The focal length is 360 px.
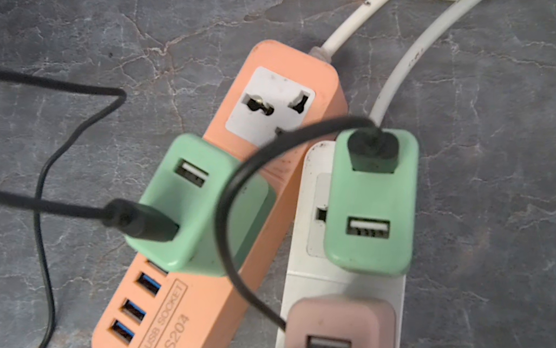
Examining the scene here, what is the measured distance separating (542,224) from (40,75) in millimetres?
310

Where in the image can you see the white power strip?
[347,284]

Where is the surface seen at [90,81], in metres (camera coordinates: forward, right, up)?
(0.253, -0.118, 0.055)

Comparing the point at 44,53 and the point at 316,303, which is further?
the point at 44,53

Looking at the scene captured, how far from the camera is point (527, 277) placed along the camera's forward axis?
148 mm

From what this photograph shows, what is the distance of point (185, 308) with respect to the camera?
0.161 m

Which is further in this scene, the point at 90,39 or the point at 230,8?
the point at 90,39

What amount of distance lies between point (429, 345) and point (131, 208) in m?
0.134

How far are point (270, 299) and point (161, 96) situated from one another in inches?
5.20

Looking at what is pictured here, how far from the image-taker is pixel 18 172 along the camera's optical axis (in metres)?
0.250

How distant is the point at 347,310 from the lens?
3.49 inches

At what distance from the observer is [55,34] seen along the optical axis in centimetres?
27.4

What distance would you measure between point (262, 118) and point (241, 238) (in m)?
0.055

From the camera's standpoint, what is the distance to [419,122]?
18.0cm

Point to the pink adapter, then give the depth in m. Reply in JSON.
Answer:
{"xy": [334, 336], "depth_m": 0.088}

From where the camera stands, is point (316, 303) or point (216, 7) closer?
point (316, 303)

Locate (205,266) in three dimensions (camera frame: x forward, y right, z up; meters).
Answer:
(0.129, -0.024, -0.030)

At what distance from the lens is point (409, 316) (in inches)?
6.28

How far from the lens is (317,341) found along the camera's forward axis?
8.9 cm
